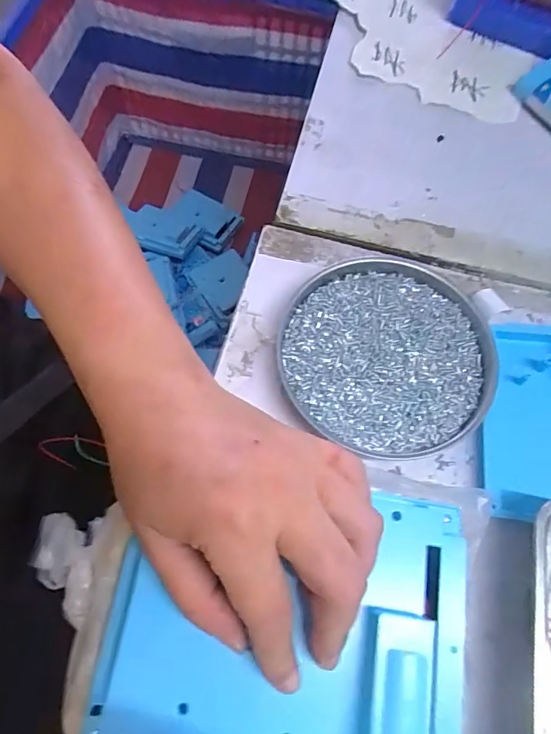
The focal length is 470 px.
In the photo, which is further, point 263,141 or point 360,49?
point 263,141

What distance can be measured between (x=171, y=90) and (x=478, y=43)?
83.9 cm

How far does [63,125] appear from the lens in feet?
0.893

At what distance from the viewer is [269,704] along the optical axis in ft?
0.643

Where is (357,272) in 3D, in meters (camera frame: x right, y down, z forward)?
(0.057, -0.066, 0.326)

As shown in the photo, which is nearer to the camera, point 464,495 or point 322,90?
point 464,495

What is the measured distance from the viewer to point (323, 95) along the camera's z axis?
39.5 cm

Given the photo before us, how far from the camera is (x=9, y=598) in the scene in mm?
369

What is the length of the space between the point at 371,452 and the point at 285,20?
3.105ft

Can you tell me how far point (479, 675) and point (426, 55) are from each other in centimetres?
48.5

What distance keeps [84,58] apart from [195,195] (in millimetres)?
386

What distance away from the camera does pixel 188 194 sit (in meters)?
1.127

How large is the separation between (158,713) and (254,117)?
1.153m

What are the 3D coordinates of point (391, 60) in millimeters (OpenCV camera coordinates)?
(105, -279, 430)

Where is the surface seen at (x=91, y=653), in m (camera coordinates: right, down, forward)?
(-0.086, 0.134, 0.218)

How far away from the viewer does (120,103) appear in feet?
3.798

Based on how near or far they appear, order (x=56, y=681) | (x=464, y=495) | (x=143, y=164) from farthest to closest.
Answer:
(x=143, y=164)
(x=56, y=681)
(x=464, y=495)

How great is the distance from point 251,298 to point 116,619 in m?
0.211

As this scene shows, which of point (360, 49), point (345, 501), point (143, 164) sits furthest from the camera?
point (143, 164)

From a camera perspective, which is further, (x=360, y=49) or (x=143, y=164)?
(x=143, y=164)

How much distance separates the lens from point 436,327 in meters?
0.317

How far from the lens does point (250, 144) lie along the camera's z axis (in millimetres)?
1169

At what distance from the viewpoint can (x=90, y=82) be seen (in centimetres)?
112.5
